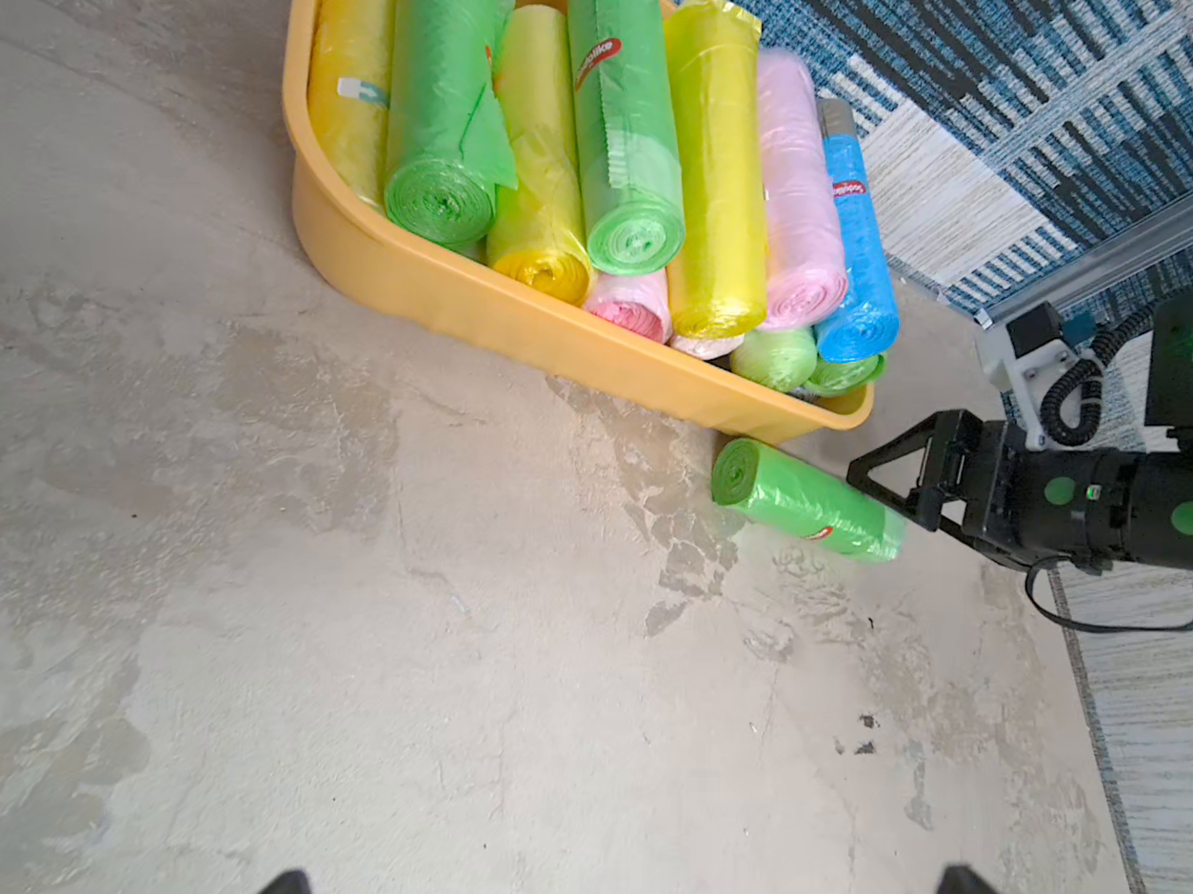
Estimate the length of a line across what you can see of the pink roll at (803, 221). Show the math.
Actual size ≈ 13.0 cm
Endpoints: (801, 59), (805, 326)
Apparent size = √((805 - 801)² + (326 - 59)²) = 267 px
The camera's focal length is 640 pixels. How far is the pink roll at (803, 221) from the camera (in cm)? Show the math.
Distance from the camera = focal length · actual size / apparent size = 640 · 13.0 / 267 = 31.2 cm
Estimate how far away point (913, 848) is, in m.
0.420
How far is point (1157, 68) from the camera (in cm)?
49.1
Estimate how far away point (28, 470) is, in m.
0.211
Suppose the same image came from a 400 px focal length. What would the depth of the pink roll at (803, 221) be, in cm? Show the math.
Distance from the camera = focal length · actual size / apparent size = 400 · 13.0 / 267 = 19.5 cm
